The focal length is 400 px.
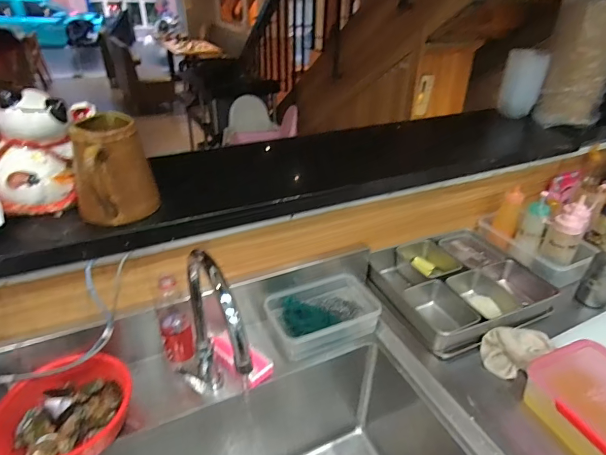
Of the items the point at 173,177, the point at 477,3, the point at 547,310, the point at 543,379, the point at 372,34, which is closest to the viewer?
the point at 543,379

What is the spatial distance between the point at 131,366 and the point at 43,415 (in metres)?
0.156

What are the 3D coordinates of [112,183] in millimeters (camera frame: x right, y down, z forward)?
(-294, -68, 614)

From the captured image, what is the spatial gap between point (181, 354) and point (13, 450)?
0.884 feet

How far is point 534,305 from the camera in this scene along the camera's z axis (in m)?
0.896

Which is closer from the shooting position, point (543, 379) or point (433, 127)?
point (543, 379)

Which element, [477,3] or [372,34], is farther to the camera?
[372,34]

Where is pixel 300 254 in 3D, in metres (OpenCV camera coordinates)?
(-0.005, 0.061, 0.891)

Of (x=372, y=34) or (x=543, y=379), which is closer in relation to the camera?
(x=543, y=379)

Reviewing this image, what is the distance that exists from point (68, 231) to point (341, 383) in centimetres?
69.8

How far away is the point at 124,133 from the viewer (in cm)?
60.2

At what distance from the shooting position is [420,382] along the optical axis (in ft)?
2.411

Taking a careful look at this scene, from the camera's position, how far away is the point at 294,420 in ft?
3.060

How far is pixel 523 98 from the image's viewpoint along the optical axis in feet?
3.912

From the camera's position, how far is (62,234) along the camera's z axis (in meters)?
0.698

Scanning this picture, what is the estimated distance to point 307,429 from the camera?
93.2cm

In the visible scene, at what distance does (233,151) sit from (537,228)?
1062mm

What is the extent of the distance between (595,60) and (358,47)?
114.6 cm

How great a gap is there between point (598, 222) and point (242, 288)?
3.299 ft

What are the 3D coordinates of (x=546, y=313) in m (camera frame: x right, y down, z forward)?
(0.551, 0.194, 0.900)

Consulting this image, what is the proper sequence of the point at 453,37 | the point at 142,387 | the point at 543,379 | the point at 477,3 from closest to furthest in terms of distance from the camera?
the point at 543,379
the point at 142,387
the point at 477,3
the point at 453,37

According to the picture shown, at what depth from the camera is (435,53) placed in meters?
1.626

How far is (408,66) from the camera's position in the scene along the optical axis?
160.0cm
